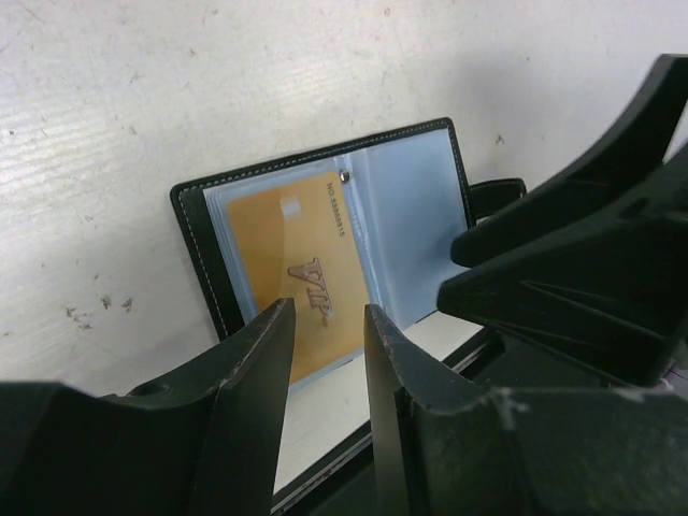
distance camera to pixel (167, 271) = 6.6 in.
nearer the camera, pixel (496, 125) or pixel (622, 271) = Pixel (622, 271).
pixel (393, 146) distance from lens = 8.5 in.
pixel (622, 271) to pixel (167, 271) dist = 6.6 in.
